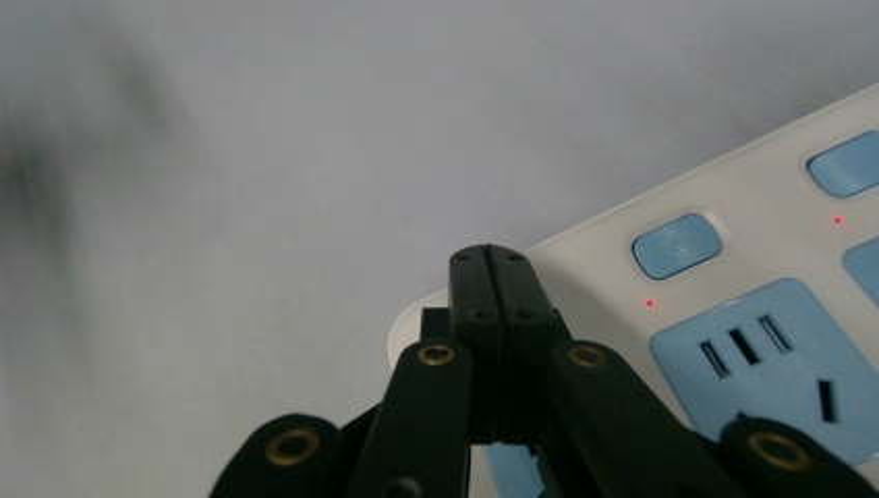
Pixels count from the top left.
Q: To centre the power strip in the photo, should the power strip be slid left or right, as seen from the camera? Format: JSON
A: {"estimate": "left"}
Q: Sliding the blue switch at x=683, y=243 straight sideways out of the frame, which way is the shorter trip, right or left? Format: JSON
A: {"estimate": "right"}
